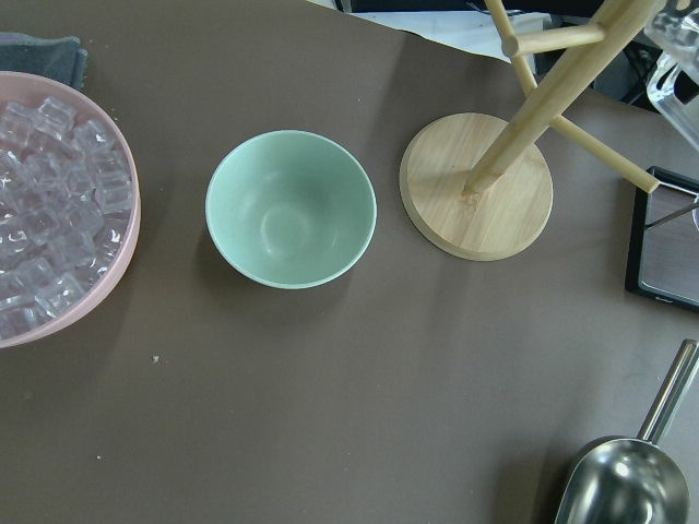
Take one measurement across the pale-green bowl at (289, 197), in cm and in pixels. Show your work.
Real size: about 13.4 cm
Edges: (205, 209), (376, 209)
Size in pixels = 376 - 205 = 171 px
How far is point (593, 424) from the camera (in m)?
0.44
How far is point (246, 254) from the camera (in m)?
0.41
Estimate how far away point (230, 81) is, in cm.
48.6
